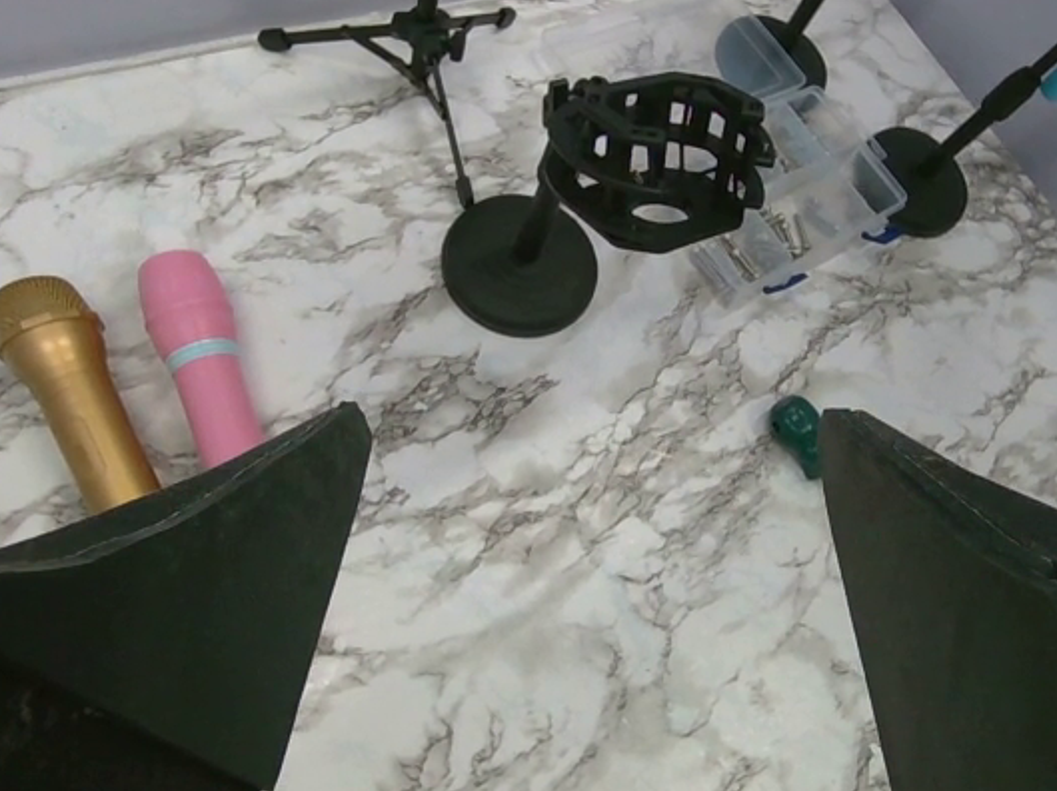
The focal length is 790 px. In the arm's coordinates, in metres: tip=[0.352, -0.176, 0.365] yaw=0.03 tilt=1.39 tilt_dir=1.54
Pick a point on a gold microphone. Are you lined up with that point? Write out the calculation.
Gold microphone: pixel (50, 344)
Spot straight below the gripper: (434, 654)
Offset right in the picture ≈ -0.217 m
Offset up in the picture ≈ 0.138 m
Picture right, in the arm's axes = (cos(yaw), sin(yaw)) = (cos(0.03), sin(0.03)) = (1.000, 0.030)
Picture up, in the arm's axes = (-sin(yaw), cos(yaw)) = (-0.030, 1.000)
Move = offset right × picture right + offset up × picture up = -0.217 × (1.000, 0.030) + 0.138 × (-0.030, 1.000) = (-0.221, 0.131) m
Goal = tip + move = (0.352, -0.176) + (-0.221, 0.131) = (0.131, -0.045) m
Distance to move = √((-0.221)² + 0.131²) = 0.257 m
Lined up (within 0.02 m)? 0.257 ≥ 0.02, so no
